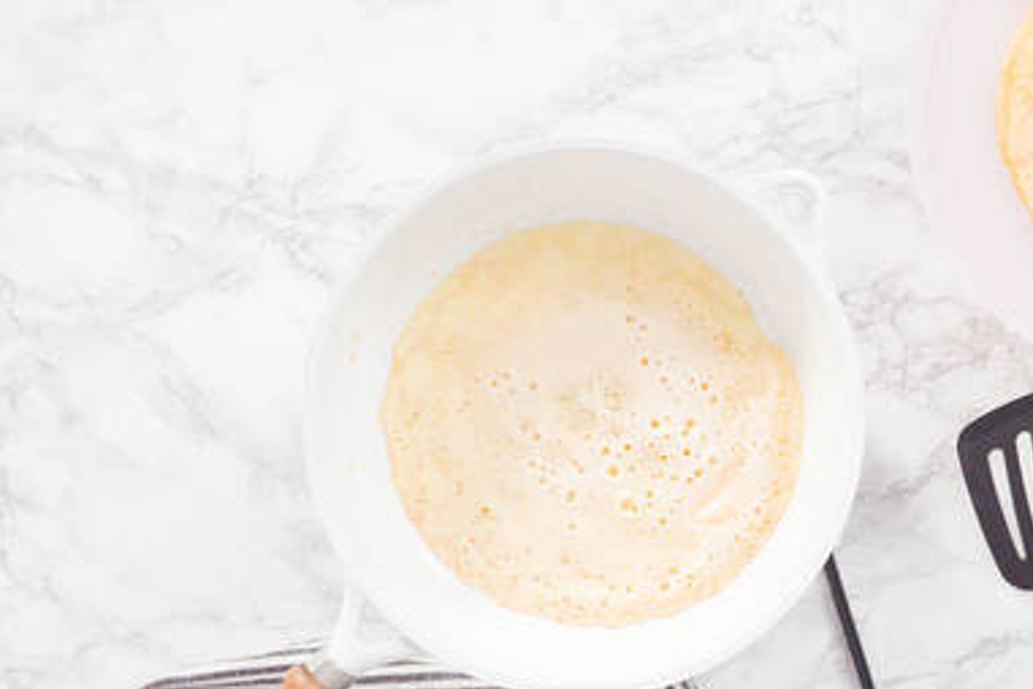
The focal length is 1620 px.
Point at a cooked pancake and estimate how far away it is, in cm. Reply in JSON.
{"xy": [592, 424], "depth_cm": 79.7}
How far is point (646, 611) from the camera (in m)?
0.797
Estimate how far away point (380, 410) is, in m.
0.779
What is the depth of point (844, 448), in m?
0.749
